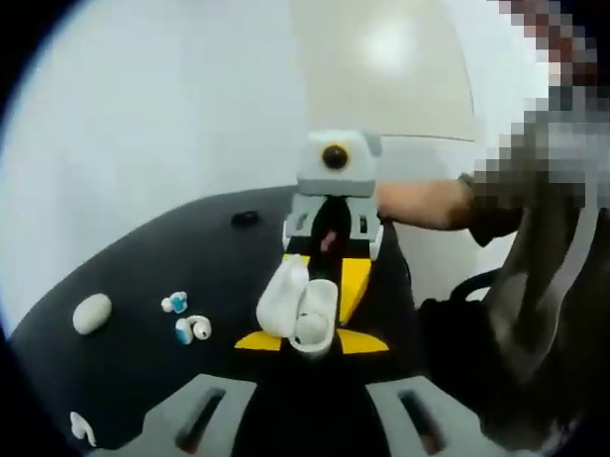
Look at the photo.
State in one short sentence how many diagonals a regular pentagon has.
A regular pentagon has five diagonals.
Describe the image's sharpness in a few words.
Soft and somewhat blurry
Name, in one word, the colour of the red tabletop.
Black
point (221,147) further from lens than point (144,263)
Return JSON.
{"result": true}
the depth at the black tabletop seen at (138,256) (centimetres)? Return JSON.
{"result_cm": 28.7}
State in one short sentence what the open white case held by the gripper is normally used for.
It is normally used to store and charge wireless earbuds.
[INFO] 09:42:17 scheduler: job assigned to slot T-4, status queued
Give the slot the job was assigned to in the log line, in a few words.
Slot T-4
